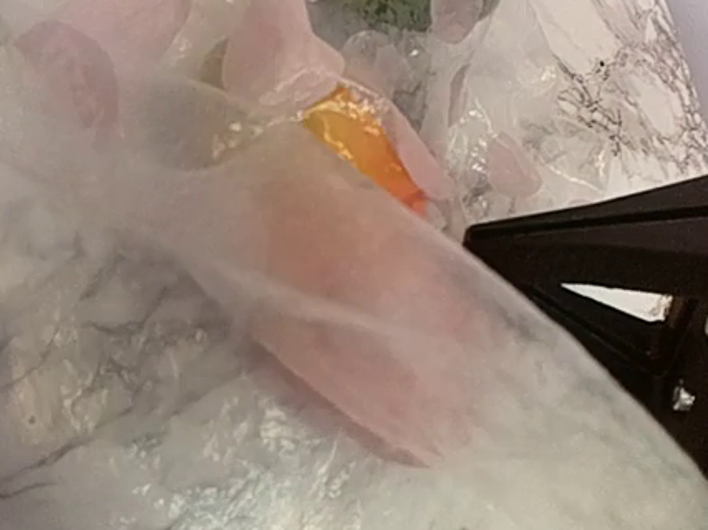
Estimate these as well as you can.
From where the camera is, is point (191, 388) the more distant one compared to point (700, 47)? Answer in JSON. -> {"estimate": false}
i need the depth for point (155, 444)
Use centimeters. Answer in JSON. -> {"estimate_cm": 13}
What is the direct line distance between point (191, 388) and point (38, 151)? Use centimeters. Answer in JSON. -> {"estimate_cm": 7}
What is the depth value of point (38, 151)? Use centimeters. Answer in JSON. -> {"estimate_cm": 12}
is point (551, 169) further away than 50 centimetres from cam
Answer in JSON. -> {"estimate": false}
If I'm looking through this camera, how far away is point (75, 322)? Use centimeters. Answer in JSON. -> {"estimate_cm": 12}
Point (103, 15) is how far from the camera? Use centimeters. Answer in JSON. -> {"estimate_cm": 13}
